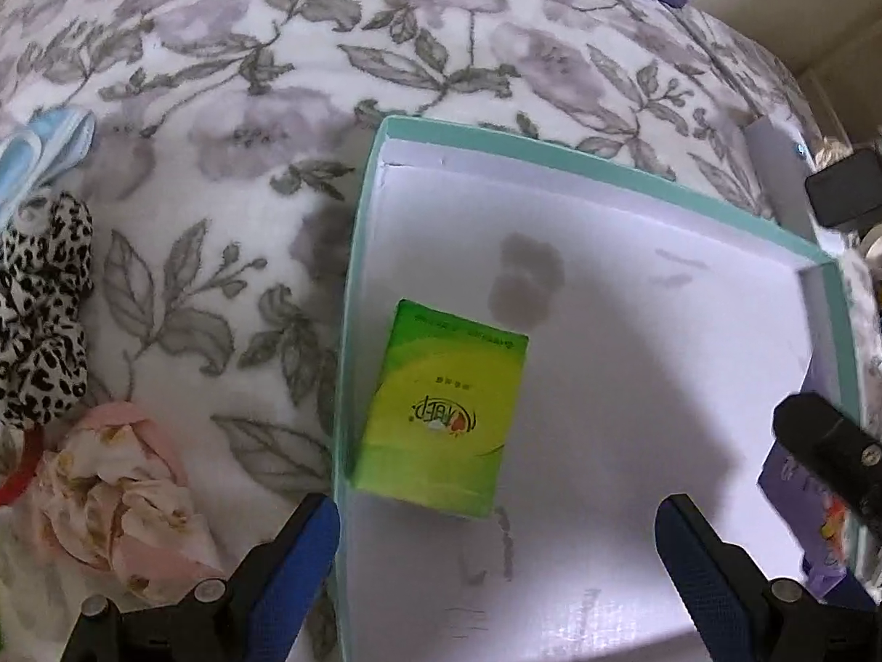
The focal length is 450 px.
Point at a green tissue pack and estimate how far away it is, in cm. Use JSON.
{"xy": [450, 379], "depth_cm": 14.2}
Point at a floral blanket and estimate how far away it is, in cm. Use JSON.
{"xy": [240, 67], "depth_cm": 15.8}
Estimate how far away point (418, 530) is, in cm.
15.5
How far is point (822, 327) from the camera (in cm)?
24.4
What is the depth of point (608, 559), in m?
0.176
